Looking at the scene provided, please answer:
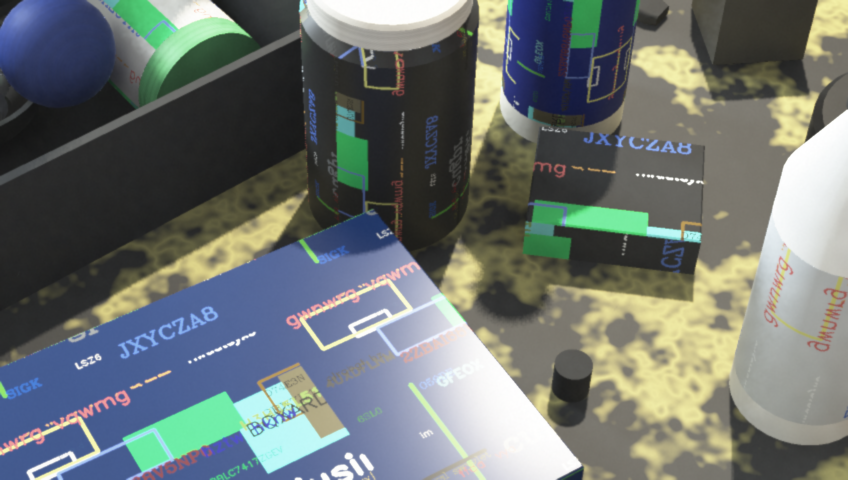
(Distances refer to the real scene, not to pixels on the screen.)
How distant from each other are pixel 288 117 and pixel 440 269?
0.367 ft

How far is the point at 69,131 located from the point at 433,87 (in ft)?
0.750

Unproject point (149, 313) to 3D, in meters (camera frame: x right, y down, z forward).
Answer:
(-0.114, 0.031, 0.666)

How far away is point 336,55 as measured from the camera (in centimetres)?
69.1

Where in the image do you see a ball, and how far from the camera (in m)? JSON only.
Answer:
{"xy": [56, 51], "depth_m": 0.758}

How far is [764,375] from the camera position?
2.266ft

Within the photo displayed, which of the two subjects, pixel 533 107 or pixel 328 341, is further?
pixel 533 107

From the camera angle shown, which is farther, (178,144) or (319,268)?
(178,144)

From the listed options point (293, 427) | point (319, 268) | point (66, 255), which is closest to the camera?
point (293, 427)

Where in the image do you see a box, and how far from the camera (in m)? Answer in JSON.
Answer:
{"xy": [616, 200], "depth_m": 0.775}

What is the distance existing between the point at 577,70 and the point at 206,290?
231 millimetres

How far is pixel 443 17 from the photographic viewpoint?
26.82 inches

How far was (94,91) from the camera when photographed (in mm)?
782

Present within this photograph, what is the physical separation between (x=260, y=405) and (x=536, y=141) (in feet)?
0.862

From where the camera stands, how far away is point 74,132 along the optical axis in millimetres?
830

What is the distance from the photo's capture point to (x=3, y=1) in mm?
897

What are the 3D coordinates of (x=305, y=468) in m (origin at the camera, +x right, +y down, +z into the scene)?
(-0.046, 0.088, 0.615)

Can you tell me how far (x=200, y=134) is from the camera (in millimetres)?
769

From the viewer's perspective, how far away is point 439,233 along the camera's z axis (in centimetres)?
77.6
